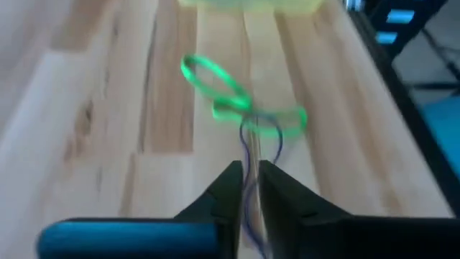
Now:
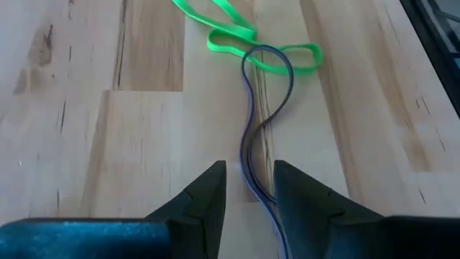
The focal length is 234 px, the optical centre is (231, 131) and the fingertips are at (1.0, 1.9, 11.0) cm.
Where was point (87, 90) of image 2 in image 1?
[118, 154]
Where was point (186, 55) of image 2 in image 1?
[195, 122]
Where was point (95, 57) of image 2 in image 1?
[124, 126]
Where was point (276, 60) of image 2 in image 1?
[268, 123]
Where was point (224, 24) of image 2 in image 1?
[227, 94]
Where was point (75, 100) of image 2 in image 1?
[108, 163]
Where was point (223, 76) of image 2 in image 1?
[225, 139]
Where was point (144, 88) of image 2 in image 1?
[163, 150]
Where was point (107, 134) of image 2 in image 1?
[133, 189]
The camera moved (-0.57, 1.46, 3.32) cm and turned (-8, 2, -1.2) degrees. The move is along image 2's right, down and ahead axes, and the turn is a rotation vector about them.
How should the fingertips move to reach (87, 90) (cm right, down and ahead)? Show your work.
Match in image 1: (118, 154)
Lens distortion: small
Without the rotation = (118, 154) rotated by (8, -2, 1.2) degrees = (108, 119)
Parallax in y = 119 - 90 = 29 px
Pixels from centre = 119 - 131 = -12 px
Depth = (focal length * move down - pixels from centre * move ahead) / parallax = (234 * 1.46 - (-12) * 3.32) / 29 = (341.64 - (-39.84)) / 29 = 381.48 / 29 = 13.2 cm
Right of the camera = (x - centre x) * depth / focal length = (87 - 231) * 13.2 / 234 = -8.1 cm
Down from the camera = (y - centre y) * depth / focal length = (90 - 131) * 13.2 / 234 = -2.3 cm
Offset = (right, down, depth) - fingertips = (-8.1, -2.3, 13.2) - (1.0, 1.9, 11.0) = (-9.1, -4.2, 2.2) cm
Would closing now pinch that exact spot? no
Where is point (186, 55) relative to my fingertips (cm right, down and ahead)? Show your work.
Match in image 1: (195, 122)
Lens distortion: small
Without the rotation = (195, 122) rotated by (8, -2, 1.2) degrees = (186, 88)
Parallax in y = 88 - 55 = 33 px
Pixels from centre = 88 - 131 = -43 px
Depth = (focal length * move down - pixels from centre * move ahead) / parallax = (234 * 1.46 - (-43) * 3.32) / 33 = (341.64 - (-142.76)) / 33 = 484.4 / 33 = 14.7 cm
Right of the camera = (x - centre x) * depth / focal length = (186 - 231) * 14.7 / 234 = -2.8 cm
Down from the camera = (y - centre y) * depth / focal length = (55 - 131) * 14.7 / 234 = -4.8 cm
Offset = (right, down, depth) - fingertips = (-2.8, -4.8, 14.7) - (1.0, 1.9, 11.0) = (-3.8, -6.7, 3.7) cm
Would closing now pinch that exact spot? no
